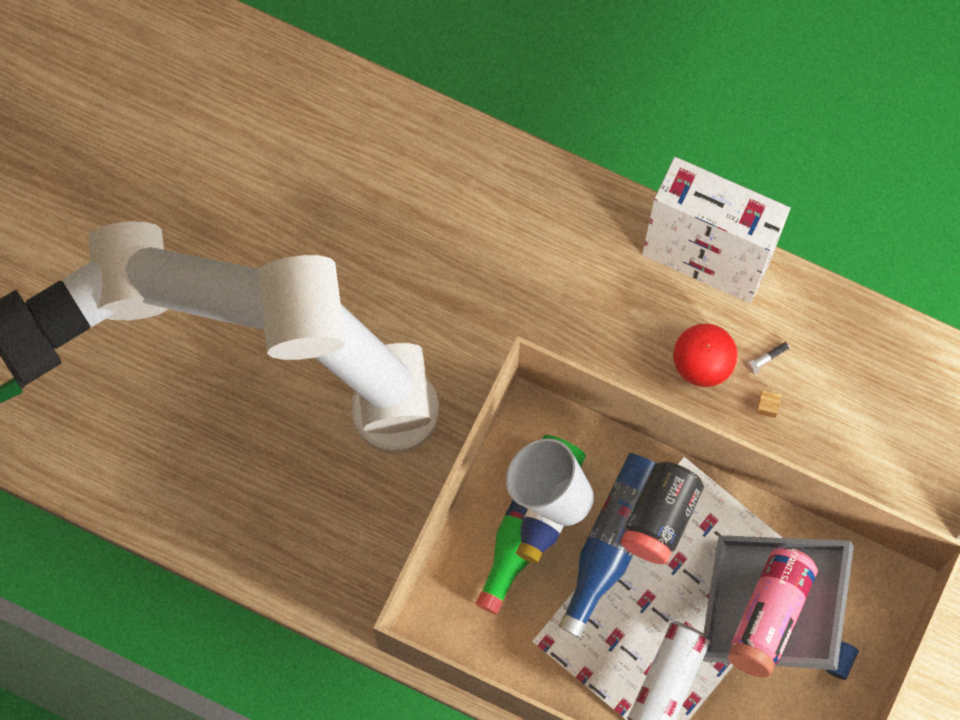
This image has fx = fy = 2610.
1. Camera-to-cup at (550,482) range, in metres? Format: JSON
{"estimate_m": 3.20}
2. Camera-to-box at (713,229) range, in metres? Format: JSON
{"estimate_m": 3.19}
3. Camera-to-spot at pixel (384,425) range, in metres? Format: JSON
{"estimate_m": 3.21}
4. Camera-to-spot at pixel (436,706) range, in metres? Format: JSON
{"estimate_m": 4.19}
5. Camera-to-bottle at (606,544) range, in metres? Format: JSON
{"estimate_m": 3.19}
